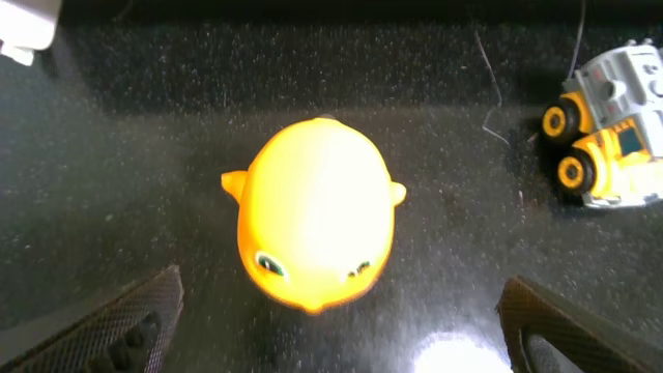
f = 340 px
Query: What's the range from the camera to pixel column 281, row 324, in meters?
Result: That's 0.220 m.
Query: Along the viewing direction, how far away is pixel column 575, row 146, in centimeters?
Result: Roughly 24.5 cm from the viewpoint.
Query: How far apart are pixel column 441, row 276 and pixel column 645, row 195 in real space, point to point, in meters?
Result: Around 0.148 m, point to point.
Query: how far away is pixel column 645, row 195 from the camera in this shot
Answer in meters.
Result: Depth: 0.227 m.
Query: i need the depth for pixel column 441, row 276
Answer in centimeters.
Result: Roughly 23.6 cm.
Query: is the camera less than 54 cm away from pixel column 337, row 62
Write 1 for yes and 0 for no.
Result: 1
